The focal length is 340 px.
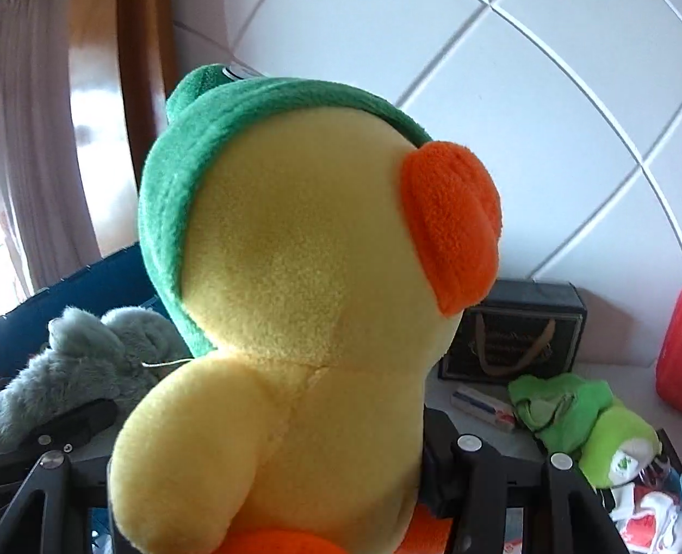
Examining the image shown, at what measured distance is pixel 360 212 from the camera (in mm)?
68

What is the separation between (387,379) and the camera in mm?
73

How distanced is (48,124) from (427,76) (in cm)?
163.4

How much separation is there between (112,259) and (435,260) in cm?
79.9

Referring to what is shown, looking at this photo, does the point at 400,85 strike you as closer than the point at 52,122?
Yes

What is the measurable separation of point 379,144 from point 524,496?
3.90 inches

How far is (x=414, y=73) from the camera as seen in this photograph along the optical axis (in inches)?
21.94

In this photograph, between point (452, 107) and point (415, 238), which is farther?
point (452, 107)

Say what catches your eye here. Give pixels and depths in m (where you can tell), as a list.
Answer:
- yellow duck plush (305,305): 0.067 m
- table (479,430)

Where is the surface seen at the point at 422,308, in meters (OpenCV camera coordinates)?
(0.019, 0.007, 0.074)

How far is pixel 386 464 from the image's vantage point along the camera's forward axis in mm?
70

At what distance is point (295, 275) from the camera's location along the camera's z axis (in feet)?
0.220

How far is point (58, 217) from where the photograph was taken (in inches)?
44.86

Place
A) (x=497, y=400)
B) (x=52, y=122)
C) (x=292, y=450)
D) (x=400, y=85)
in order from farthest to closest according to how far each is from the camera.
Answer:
(x=52, y=122)
(x=400, y=85)
(x=497, y=400)
(x=292, y=450)

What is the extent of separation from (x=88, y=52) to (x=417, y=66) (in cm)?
91.7

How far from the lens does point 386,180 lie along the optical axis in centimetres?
7.2

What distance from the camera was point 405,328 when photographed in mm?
73

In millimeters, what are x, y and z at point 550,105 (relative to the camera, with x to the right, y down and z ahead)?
(405, -326, 481)
